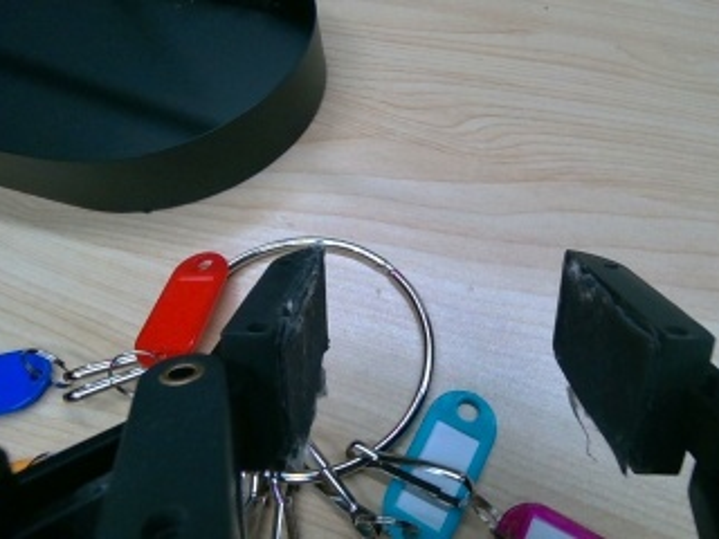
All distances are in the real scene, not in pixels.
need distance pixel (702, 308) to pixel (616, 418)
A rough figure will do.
11 cm

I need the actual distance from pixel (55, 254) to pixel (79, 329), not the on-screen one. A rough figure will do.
4 cm

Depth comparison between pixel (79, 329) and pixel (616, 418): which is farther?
pixel (79, 329)

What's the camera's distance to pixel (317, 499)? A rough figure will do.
14 cm

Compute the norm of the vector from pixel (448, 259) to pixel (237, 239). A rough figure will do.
8 cm

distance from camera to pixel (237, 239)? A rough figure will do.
19 cm

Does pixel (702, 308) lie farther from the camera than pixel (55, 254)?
no

